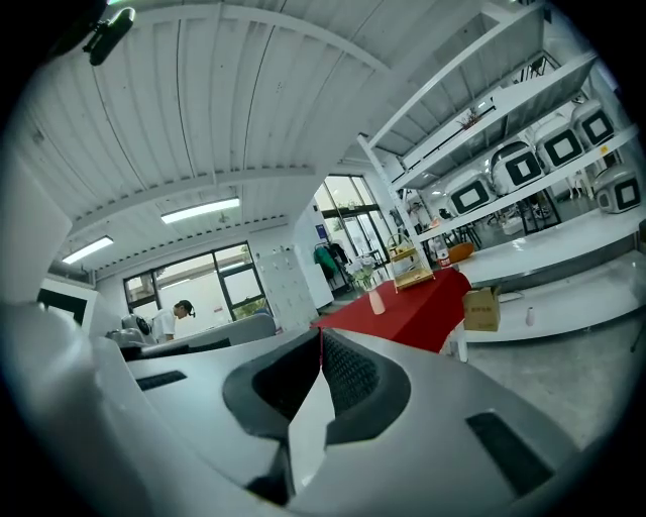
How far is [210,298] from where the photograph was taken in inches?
118.90

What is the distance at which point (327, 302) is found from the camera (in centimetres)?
355.0

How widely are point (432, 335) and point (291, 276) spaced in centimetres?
307.9

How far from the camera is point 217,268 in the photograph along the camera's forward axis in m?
3.284

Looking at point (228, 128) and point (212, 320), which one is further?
point (212, 320)

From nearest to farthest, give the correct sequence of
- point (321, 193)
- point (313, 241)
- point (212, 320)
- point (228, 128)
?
1. point (228, 128)
2. point (212, 320)
3. point (313, 241)
4. point (321, 193)

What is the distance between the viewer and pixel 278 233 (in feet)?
13.073

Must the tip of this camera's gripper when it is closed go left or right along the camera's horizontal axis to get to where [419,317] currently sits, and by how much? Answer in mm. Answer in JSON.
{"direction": "right", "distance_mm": 387}

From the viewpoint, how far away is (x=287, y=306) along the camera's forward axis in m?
3.141

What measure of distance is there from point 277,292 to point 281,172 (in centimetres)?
233.7

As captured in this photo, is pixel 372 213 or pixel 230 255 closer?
pixel 230 255

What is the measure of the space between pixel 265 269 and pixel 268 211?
54.43 inches

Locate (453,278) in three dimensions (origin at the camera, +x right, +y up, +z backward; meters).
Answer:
(0.769, -0.134, -0.735)

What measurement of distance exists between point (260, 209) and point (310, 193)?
3.895 feet

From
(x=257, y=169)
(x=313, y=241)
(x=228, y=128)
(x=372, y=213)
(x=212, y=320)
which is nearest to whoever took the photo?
(x=228, y=128)

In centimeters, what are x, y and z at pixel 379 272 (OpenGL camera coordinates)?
(174.5, -52.3, -460.5)

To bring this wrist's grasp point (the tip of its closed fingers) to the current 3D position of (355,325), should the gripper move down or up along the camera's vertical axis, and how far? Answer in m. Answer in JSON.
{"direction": "down", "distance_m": 0.276}

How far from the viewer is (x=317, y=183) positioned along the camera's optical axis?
2751 mm

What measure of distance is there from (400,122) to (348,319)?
4.693 ft

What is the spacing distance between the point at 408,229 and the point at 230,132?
6.834 ft

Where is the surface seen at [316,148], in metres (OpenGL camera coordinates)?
(-0.109, 1.699, -2.147)

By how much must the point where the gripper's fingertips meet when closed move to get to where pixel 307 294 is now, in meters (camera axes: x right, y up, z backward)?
(-0.357, -0.836, -3.305)

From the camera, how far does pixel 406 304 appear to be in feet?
2.095

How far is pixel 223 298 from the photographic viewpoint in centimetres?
316.4

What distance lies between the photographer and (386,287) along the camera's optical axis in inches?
44.16

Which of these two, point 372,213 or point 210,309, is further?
point 372,213

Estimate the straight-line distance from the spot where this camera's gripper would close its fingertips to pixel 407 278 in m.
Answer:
1.027
